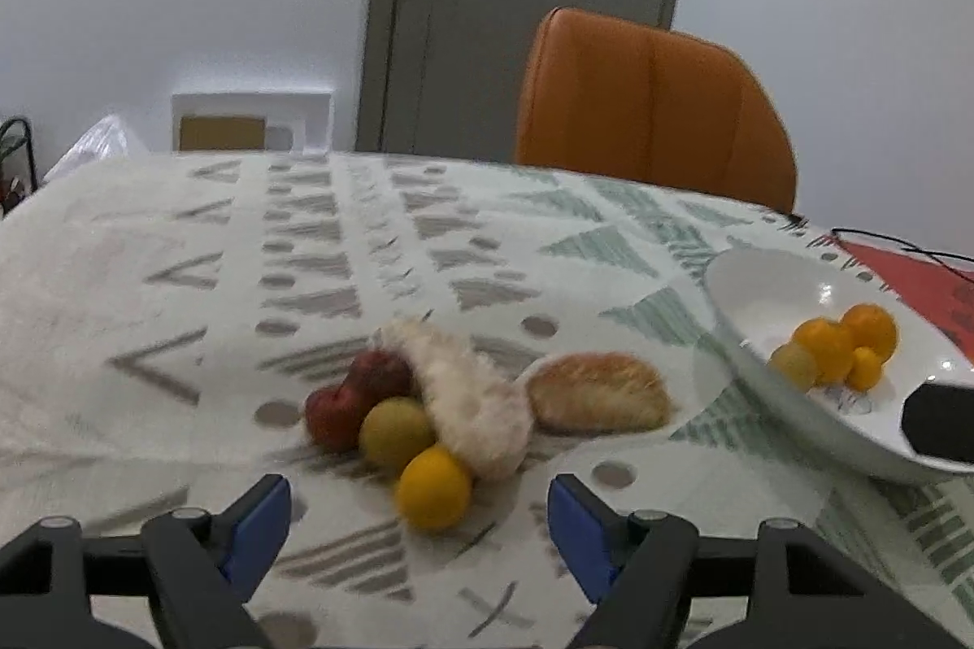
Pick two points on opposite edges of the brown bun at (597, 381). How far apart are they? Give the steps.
True size ≈ 3.6 cm
Opposite edges: (595, 351), (601, 435)
Size in the image = √((601 - 595)² + (435 - 351)²) = 84 px
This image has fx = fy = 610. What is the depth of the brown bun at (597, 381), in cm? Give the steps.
Depth = focal length · true size / size in the image = 610 · 3.6 / 84 = 26.1 cm
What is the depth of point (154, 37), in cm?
139.8
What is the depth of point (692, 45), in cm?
77.4
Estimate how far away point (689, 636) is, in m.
0.161
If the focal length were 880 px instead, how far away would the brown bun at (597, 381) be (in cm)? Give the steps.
Depth = focal length · true size / size in the image = 880 · 3.6 / 84 = 37.7 cm
